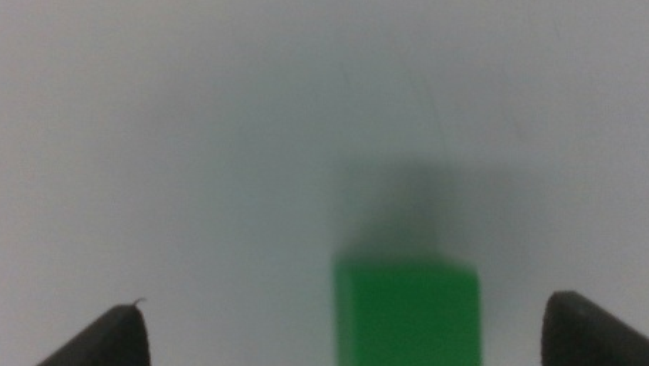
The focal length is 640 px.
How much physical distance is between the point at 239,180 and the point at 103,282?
70mm

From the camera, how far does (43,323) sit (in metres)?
0.265

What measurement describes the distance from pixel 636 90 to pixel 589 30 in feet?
0.119

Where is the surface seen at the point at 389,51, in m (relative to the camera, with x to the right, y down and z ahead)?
(0.029, -0.059, 0.290)

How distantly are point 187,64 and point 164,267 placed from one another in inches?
3.40

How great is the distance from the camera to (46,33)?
26.6cm

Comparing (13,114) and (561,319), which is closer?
(561,319)

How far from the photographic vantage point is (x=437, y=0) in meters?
0.294

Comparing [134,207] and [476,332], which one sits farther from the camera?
[134,207]

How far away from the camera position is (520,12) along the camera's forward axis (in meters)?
0.299

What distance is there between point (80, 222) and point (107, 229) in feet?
0.036

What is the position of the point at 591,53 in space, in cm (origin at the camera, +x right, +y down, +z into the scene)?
(12.5, -6.1, 30.3)

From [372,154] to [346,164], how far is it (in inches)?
0.49

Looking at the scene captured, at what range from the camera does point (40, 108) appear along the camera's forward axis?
0.265 m

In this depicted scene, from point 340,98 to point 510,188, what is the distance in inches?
3.47

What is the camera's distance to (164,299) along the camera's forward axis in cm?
27.3

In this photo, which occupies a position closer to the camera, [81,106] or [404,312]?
[404,312]

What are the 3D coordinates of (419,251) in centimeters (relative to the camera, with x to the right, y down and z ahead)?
(4.2, 3.1, 28.8)

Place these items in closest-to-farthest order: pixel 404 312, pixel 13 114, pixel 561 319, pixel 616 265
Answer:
pixel 561 319 < pixel 404 312 < pixel 13 114 < pixel 616 265

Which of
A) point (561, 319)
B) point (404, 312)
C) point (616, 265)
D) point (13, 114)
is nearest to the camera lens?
point (561, 319)

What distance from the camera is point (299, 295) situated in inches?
11.05

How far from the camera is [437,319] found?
0.779 feet

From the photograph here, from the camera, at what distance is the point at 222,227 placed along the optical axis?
0.908 ft
